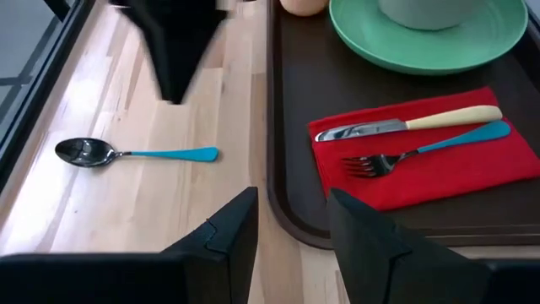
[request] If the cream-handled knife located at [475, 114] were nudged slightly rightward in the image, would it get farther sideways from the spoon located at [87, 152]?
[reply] Yes
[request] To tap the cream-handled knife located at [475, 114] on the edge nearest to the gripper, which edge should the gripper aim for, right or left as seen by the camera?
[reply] Left
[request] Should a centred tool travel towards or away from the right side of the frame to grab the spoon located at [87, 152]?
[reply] Away from
